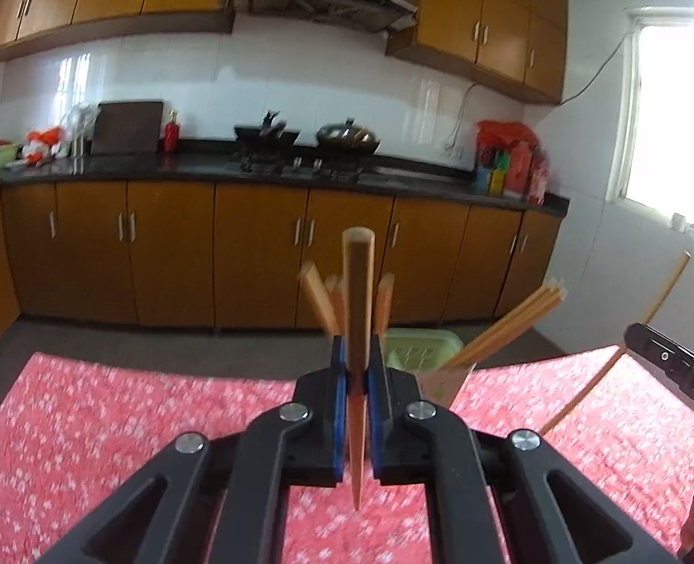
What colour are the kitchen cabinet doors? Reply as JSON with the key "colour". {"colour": "brown"}
What distance is the spot at (439, 377) from the camera at, in centimeters? 31 cm
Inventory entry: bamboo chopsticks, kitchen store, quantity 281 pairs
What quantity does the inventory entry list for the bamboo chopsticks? The entry lists 281 pairs of bamboo chopsticks.
Distance from camera to the red tablecloth at (137, 426): does it exceed 50 cm? (yes/no) no
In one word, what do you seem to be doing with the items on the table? Sorting
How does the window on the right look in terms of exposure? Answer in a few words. Overexposed, blown out to white
Distance from the spot at (439, 377) to the red tablecloth at (137, 426), in centimeters? 35 cm
Quick one: depth of point (306, 36), in centimeters? 149 cm
